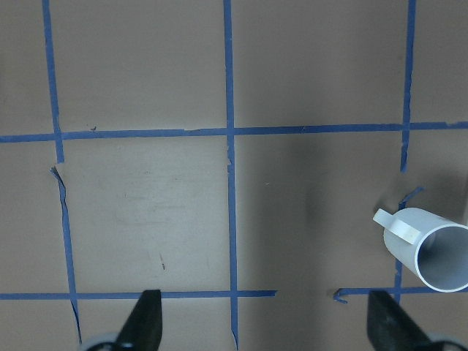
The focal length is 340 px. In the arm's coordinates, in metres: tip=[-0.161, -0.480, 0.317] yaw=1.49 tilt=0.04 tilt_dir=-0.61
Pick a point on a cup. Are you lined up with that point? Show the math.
Cup: pixel (442, 259)
Where the gripper would land: (249, 186)
Offset right in the image: about 0.256 m
Offset up in the image: about -0.094 m
Image right, in the arm's axes = (cos(yaw), sin(yaw)) = (cos(1.49), sin(1.49)) = (0.081, 0.997)
Image up, in the arm's axes = (-sin(yaw), cos(yaw)) = (-0.997, 0.081)
Move = offset right * image right + offset up * image up = 0.256 * (0.081, 0.997) + (-0.094) * (-0.997, 0.081) = (0.114, 0.248) m
Target = tip + move = (-0.161, -0.480) + (0.114, 0.248) = (-0.047, -0.232) m
Length of the move = sqrt(0.114^2 + 0.248^2) = 0.273 m
Lined up (within 0.02 m)? 0.273 >= 0.02, so no
